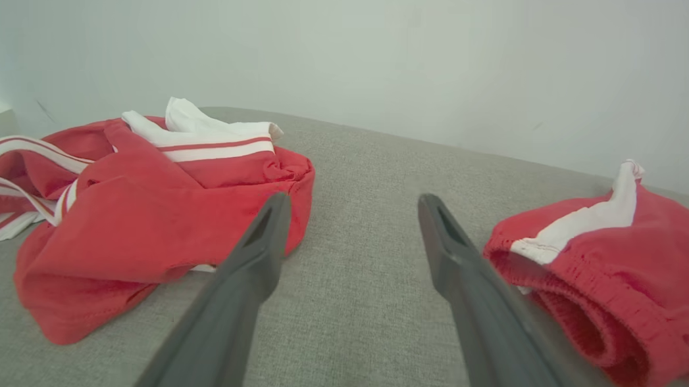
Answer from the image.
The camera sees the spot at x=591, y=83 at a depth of 52 centimeters.
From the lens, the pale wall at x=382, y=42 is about 53 centimeters away.
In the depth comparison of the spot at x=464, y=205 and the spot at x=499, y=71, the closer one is the spot at x=464, y=205.
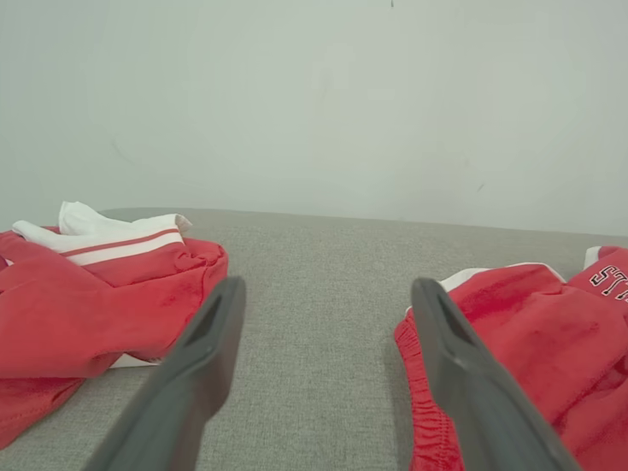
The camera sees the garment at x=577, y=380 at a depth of 22 centimeters.
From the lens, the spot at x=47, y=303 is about 23 centimeters away.
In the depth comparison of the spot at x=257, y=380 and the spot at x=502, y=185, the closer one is the spot at x=257, y=380.
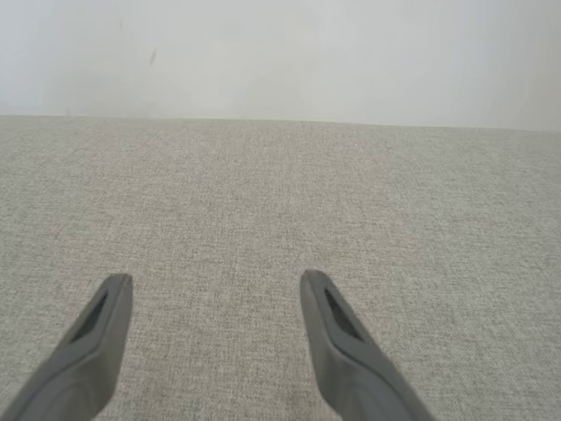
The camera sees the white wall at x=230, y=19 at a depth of 48 centimeters.
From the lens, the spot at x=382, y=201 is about 25 centimeters away.
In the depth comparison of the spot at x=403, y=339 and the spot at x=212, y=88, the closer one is the spot at x=403, y=339.
